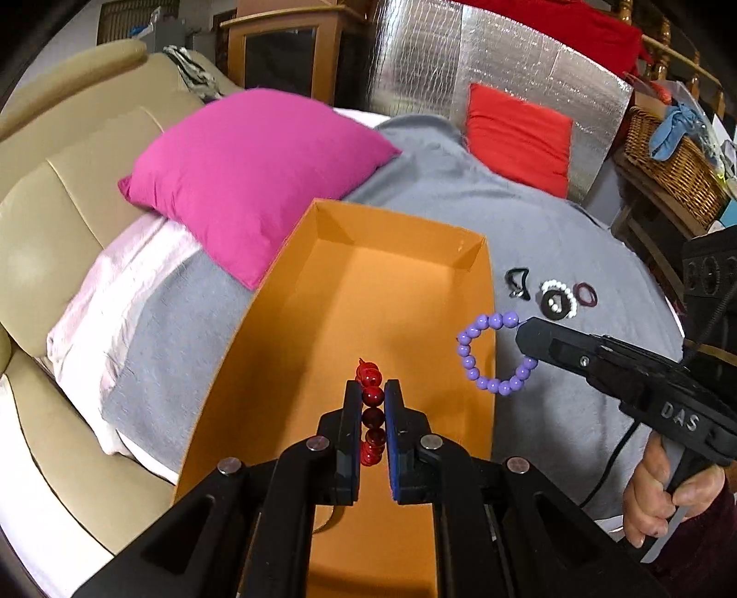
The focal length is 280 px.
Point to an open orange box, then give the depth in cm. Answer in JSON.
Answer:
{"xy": [369, 276], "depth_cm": 31.5}

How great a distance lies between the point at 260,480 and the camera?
0.068 m

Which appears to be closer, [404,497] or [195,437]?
[404,497]

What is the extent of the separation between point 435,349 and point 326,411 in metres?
0.119

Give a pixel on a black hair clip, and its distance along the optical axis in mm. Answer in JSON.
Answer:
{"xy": [517, 281], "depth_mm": 361}

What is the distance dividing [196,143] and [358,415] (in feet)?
1.336

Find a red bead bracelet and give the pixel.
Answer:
(372, 396)

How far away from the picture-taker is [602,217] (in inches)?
36.07

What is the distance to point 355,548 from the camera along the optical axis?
6.44 inches

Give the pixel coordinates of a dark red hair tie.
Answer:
[586,295]

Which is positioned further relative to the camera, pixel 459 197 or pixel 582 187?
pixel 582 187

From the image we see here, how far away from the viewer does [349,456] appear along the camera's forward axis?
0.251 feet

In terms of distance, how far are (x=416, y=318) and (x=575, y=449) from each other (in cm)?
23.0

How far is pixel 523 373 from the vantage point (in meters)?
0.139

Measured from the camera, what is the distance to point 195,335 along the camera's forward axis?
0.256m

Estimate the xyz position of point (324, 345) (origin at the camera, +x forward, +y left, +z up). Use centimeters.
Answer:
(26.2, 4.0, -2.7)

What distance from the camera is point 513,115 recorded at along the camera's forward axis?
2.278ft

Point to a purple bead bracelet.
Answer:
(467,359)

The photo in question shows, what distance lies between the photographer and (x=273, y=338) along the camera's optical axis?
0.261m

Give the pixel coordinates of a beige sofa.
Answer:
(60, 184)

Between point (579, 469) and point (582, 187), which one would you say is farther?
point (582, 187)

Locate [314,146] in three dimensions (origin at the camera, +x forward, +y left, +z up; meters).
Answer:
(0.341, 0.075, 0.239)

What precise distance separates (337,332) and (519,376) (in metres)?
0.174
